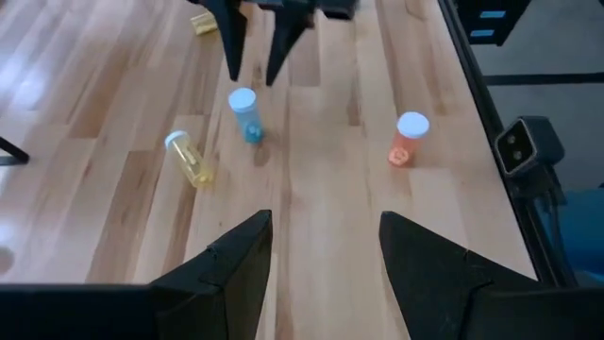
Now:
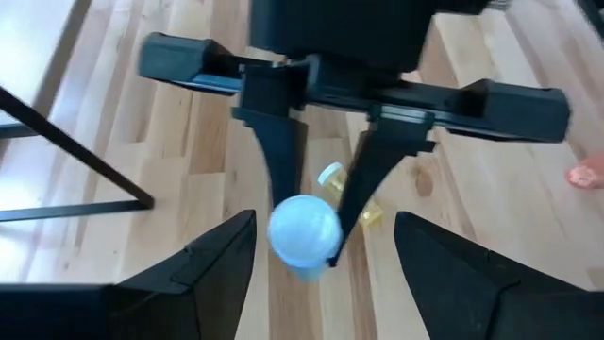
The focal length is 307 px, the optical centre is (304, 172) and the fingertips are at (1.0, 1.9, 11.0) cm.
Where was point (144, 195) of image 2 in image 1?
[21, 153]
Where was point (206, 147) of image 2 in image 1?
[89, 118]
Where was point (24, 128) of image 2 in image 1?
out of view
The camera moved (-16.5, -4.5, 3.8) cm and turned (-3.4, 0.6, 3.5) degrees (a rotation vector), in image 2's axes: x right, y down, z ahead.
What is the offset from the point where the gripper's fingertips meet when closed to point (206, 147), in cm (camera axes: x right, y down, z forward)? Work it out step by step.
In image 1: (89, 118)
Lens distortion: small
With the camera's turn undone = (89, 118) rotated by (3.4, -0.6, -3.5) degrees = (78, 112)
Parallax in x = 78 - 206 = -128 px
Pixels from centre = 78 - 304 = -226 px
Depth = (focal length * move right - pixels from centre * move ahead) / parallax = (307 * (-16.5) - (-226) * 3.8) / (-128) = (-5065.5 - (-858.8)) / (-128) = -4206.7 / (-128) = 32.9 cm
Right of the camera = (x - centre x) * depth / focal length = (206 - 304) * 32.9 / 307 = -10.5 cm
Down from the camera = (y - centre y) * depth / focal length = (147 - 172) * 32.9 / 307 = -2.7 cm
Offset = (right, down, depth) - fingertips = (-10.5, -2.7, 32.9) - (1.0, 1.9, 11.0) = (-11.5, -4.6, 21.9) cm
Would closing now pinch that exact spot? no
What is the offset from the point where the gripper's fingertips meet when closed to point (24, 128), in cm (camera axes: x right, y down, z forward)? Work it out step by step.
In image 1: out of view, so can't triangulate
Depth by eye: about 17.2 cm
Right of the camera: about -15.9 cm
Down from the camera: about -2.5 cm
Offset = (right, down, depth) - fingertips = (-15.9, -2.5, 17.2) - (1.0, 1.9, 11.0) = (-16.9, -4.4, 6.2) cm
Would closing now pinch that exact spot? no
